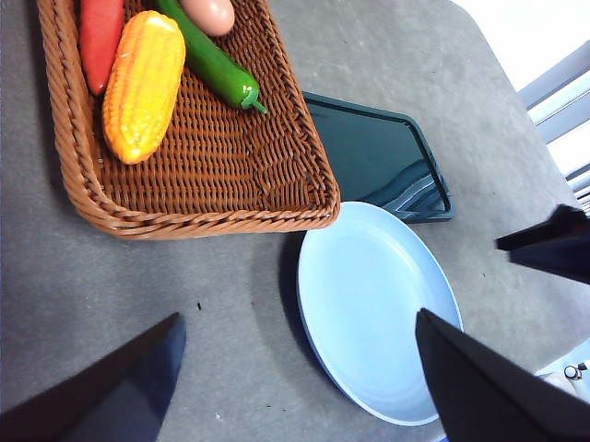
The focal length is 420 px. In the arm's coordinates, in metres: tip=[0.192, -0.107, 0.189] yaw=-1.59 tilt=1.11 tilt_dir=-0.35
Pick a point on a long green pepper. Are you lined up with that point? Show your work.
Long green pepper: at (212, 62)
Going straight down, the gripper lands at: (136, 430)
Gap right in the image ≈ -0.017 m (as if seen from straight overhead; perspective puts the point's pixel right of the landing spot)
Gap up in the image ≈ 0.282 m
Image right, in the arm's axes = (cos(yaw), sin(yaw)) = (cos(-1.59), sin(-1.59)) = (-0.019, -1.000)
Image up, in the arm's axes = (-sin(yaw), cos(yaw)) = (1.000, -0.019)
Move = gap right * image right + gap up * image up = -0.017 * (-0.019, -1.000) + 0.282 * (1.000, -0.019) = (0.282, 0.012) m
New position = tip + move = (0.192, -0.107) + (0.282, 0.012) = (0.474, -0.095) m
Distance to move = sqrt(0.282^2 + 0.012^2) = 0.282 m
Lined up (within 0.02 m)? 0.282 >= 0.02, so no
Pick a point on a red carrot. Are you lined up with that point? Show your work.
Red carrot: at (100, 37)
Going straight down, the gripper lands at: (136, 430)
Gap right in the image ≈ -0.099 m
Gap up in the image ≈ 0.239 m
Image right, in the arm's axes = (cos(yaw), sin(yaw)) = (cos(-1.59), sin(-1.59)) = (-0.019, -1.000)
Image up, in the arm's axes = (-sin(yaw), cos(yaw)) = (1.000, -0.019)
Move = gap right * image right + gap up * image up = -0.099 * (-0.019, -1.000) + 0.239 * (1.000, -0.019) = (0.241, 0.094) m
New position = tip + move = (0.192, -0.107) + (0.241, 0.094) = (0.433, -0.013) m
Distance to move = sqrt(0.241^2 + 0.094^2) = 0.259 m
Lined up (within 0.02 m)? 0.259 >= 0.02, so no
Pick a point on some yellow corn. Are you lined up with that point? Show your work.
Yellow corn: at (143, 85)
Going straight down, the gripper lands at: (136, 430)
Gap right in the image ≈ -0.062 m
Gap up in the image ≈ 0.195 m
Image right, in the arm's axes = (cos(yaw), sin(yaw)) = (cos(-1.59), sin(-1.59)) = (-0.019, -1.000)
Image up, in the arm's axes = (-sin(yaw), cos(yaw)) = (1.000, -0.019)
Move = gap right * image right + gap up * image up = -0.062 * (-0.019, -1.000) + 0.195 * (1.000, -0.019) = (0.196, 0.058) m
New position = tip + move = (0.192, -0.107) + (0.196, 0.058) = (0.388, -0.049) m
Distance to move = sqrt(0.196^2 + 0.058^2) = 0.204 m
Lined up (within 0.02 m)? 0.204 >= 0.02, so no
